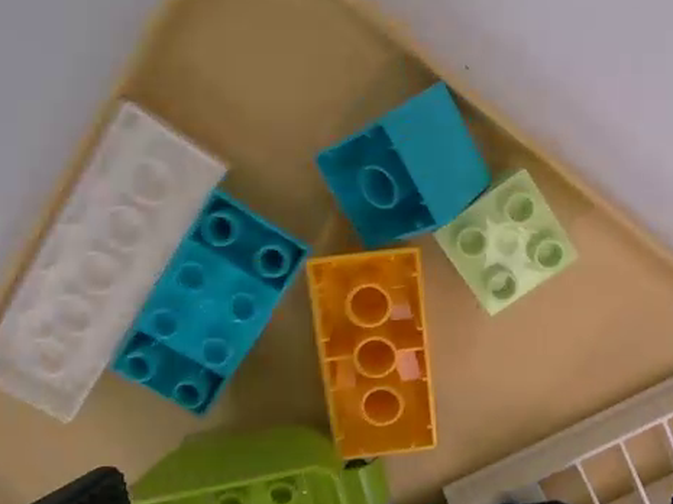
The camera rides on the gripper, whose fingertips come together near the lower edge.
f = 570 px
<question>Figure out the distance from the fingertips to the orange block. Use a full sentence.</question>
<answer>The Euclidean distance from the gripper fingertips to the orange block is 8.1 cm.</answer>
